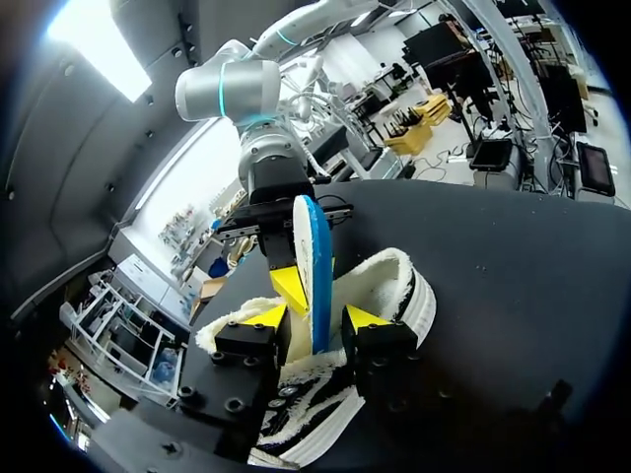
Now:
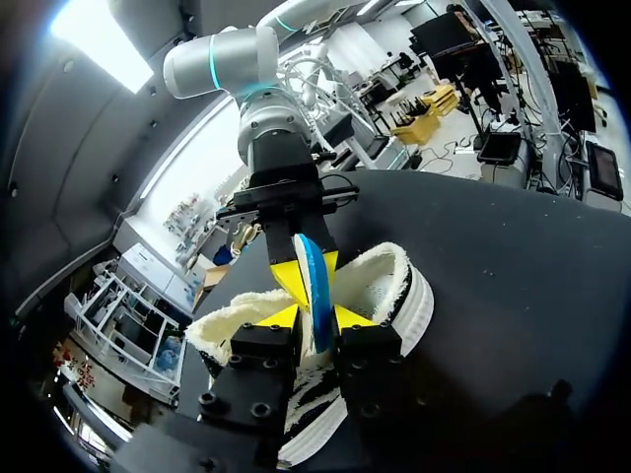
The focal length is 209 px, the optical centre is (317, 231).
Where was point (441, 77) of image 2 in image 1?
[433, 87]
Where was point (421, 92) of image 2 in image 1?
[414, 102]
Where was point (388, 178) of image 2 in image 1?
[384, 188]
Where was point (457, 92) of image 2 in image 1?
[450, 101]
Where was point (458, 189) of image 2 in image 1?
[451, 194]
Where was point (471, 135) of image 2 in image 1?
[464, 143]
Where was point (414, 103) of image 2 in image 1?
[407, 114]
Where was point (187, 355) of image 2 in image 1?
[185, 367]
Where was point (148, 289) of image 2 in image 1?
[143, 300]
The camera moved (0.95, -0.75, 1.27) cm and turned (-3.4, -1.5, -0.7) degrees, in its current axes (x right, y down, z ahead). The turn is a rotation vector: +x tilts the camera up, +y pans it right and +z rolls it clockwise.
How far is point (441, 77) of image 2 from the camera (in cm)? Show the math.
In image 1: (433, 87)
Lens distortion: too large to triangulate
Depth by eye ≈ 209.9 cm
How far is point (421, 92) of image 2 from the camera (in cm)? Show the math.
In image 1: (414, 102)
Lens distortion: too large to triangulate
Depth by eye ≈ 305.5 cm
